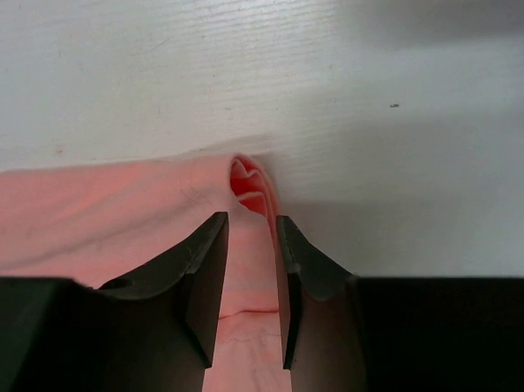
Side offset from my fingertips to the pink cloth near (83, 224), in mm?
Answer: I'd say 113mm left.
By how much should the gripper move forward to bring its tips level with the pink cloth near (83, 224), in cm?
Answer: I'd say 4.0cm.
